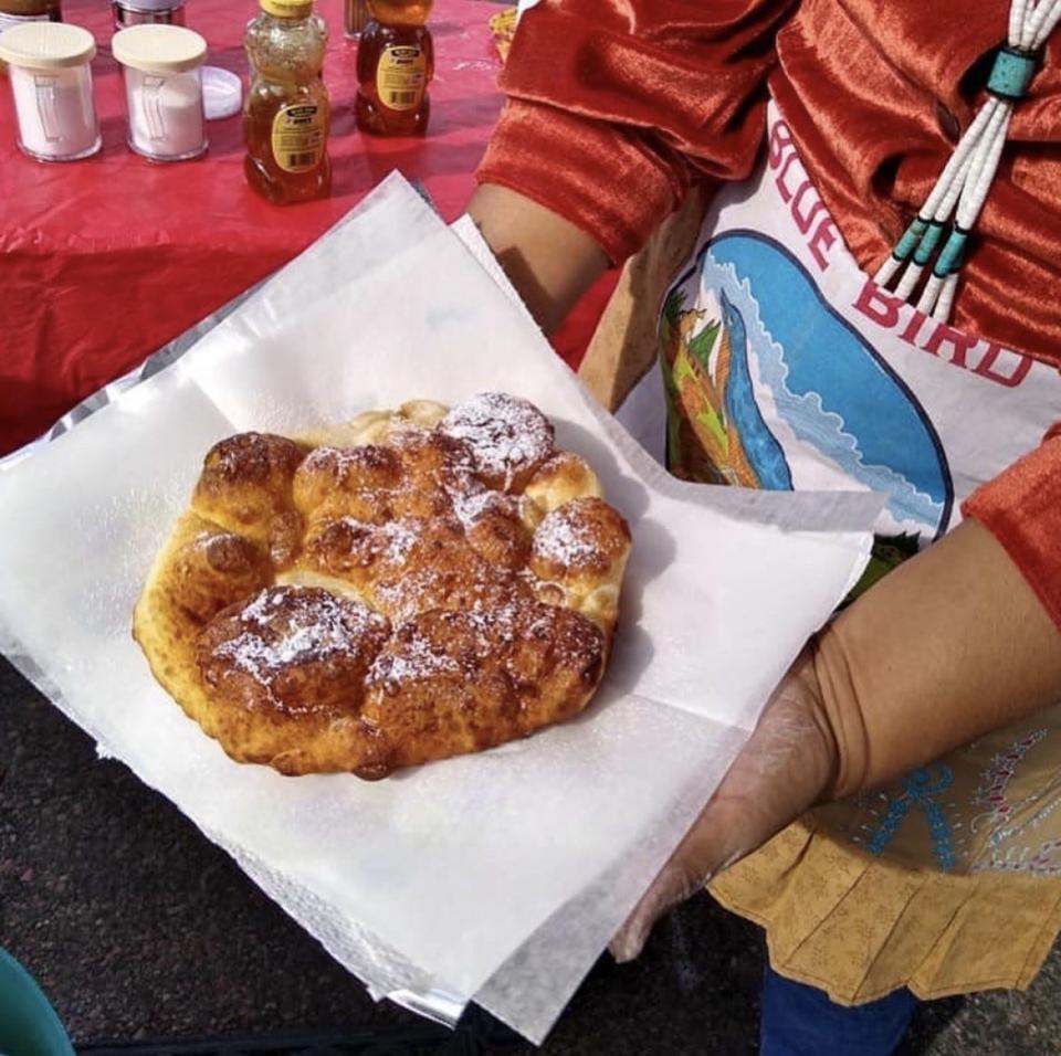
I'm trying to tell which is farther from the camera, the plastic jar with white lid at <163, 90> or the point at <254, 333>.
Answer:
The more distant is the plastic jar with white lid at <163, 90>.
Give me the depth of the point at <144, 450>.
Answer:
88.4 cm.
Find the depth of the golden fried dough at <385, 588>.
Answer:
That's 84.1 cm.
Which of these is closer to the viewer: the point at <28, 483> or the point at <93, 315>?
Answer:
Should be the point at <28, 483>.
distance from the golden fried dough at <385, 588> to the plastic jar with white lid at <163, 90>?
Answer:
I'd say 53.2 cm.
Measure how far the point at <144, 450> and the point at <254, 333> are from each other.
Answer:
~8.6 cm
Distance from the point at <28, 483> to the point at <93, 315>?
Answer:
Close to 37.6 cm.
